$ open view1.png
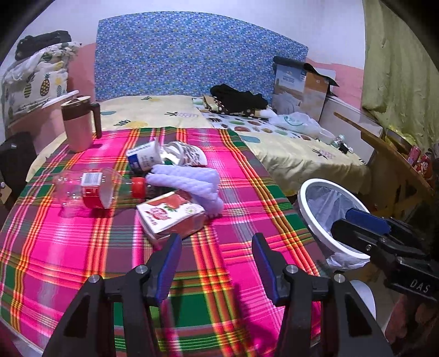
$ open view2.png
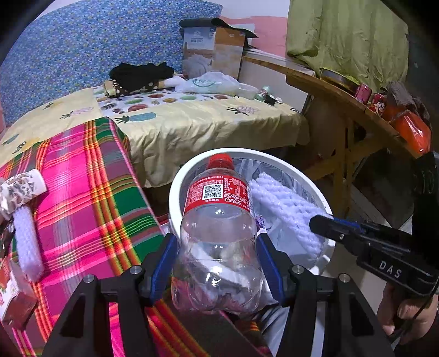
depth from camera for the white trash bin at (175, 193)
196 millimeters

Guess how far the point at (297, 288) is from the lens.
62 millimeters

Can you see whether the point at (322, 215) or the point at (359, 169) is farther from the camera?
The point at (359, 169)

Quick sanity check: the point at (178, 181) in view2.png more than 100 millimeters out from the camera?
Yes

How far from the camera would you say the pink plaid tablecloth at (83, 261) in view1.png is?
143 millimeters

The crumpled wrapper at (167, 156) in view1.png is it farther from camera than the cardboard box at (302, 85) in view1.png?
No

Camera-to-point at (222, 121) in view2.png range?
594 millimeters

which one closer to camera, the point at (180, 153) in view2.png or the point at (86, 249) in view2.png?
The point at (86, 249) in view2.png

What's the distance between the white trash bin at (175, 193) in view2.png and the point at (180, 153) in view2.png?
387 millimeters

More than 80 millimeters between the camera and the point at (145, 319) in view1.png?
No

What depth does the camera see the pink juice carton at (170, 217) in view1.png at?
187 millimeters

